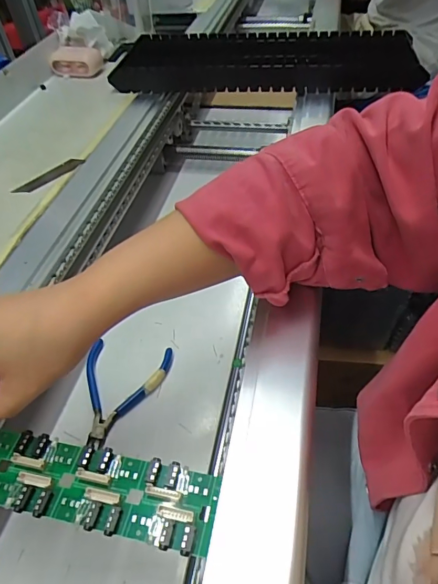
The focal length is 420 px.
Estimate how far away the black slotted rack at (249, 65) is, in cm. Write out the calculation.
Opposite edges: (109, 73), (428, 73)
Physical span: about 45.0 cm
Span in the image = 428 - 109 = 319 px
Distance = focal length * physical span / span in the image = 420 * 45.0 / 319 = 59.2 cm
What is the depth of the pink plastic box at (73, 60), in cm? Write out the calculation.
Opposite edges: (49, 60), (104, 63)
Physical span: about 8.1 cm
Span in the image = sqrt((104 - 49)^2 + (63 - 60)^2) = 55 px
Distance = focal length * physical span / span in the image = 420 * 8.1 / 55 = 61.9 cm
